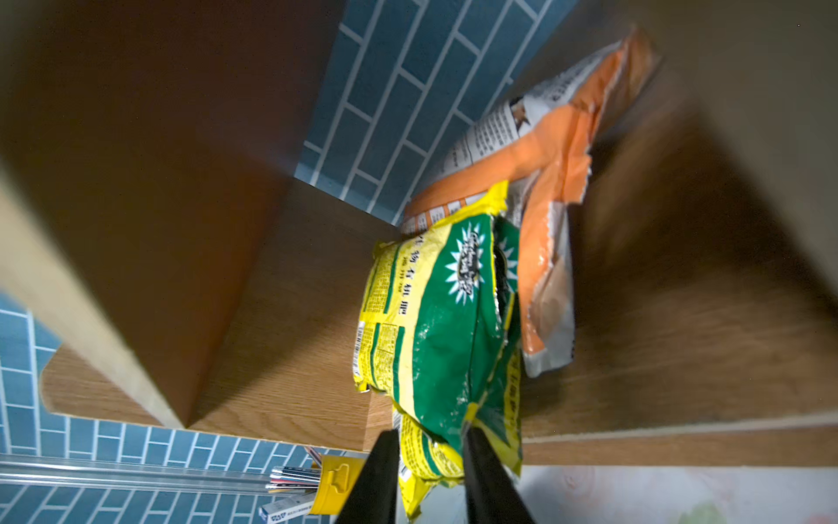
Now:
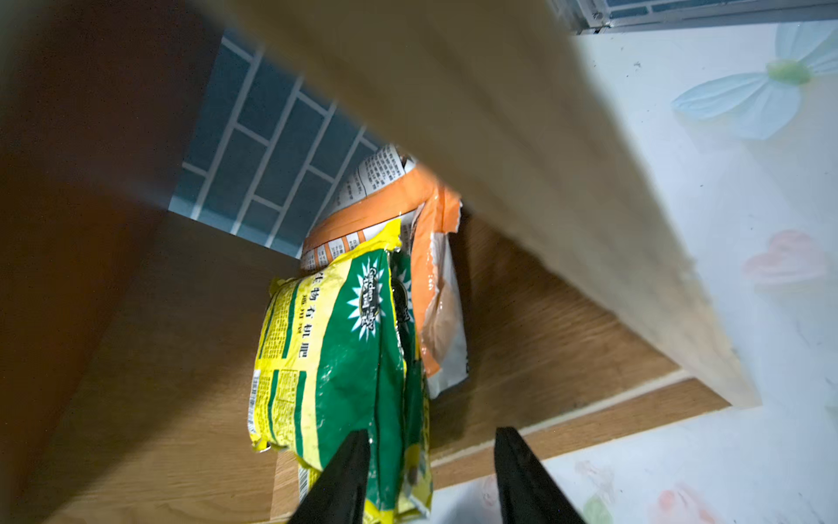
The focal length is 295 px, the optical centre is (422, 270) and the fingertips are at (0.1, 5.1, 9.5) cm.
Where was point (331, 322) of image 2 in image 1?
[429, 284]
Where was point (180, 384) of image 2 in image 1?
[300, 325]
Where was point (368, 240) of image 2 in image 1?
[470, 205]
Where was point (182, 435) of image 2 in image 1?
[301, 366]
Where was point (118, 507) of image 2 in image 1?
[258, 411]
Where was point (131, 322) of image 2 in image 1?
[267, 269]
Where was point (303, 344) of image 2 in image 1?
[402, 302]
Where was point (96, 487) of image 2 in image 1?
[244, 393]
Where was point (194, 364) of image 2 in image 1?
[310, 310]
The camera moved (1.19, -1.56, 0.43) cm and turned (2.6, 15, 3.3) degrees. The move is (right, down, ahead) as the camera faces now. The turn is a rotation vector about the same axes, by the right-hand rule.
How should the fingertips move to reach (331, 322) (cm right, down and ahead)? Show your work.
Same point in image 1: (429, 284)
Lens distortion: small, but non-square pixels can throw off triangulation
Depth by eye: about 14.2 cm
Right of the camera: about -4.4 cm
Down from the camera: about 2.3 cm
Offset = (right, down, depth) - fingertips = (-4.4, 2.3, 14.2) - (0.1, 5.1, 9.5) = (-4.5, -2.8, 4.7) cm
Between the fingers? no
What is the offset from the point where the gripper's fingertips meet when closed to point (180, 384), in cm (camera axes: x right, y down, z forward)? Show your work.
Same point in image 1: (300, 325)
Lens distortion: small, but non-square pixels can throw off triangulation
Depth by eye: about 23.9 cm
Right of the camera: about -19.7 cm
Down from the camera: about 8.6 cm
Offset = (right, down, depth) - fingertips = (-19.7, 8.6, 23.9) - (0.1, 5.1, 9.5) = (-19.8, 3.5, 14.4) cm
Between the fingers? no
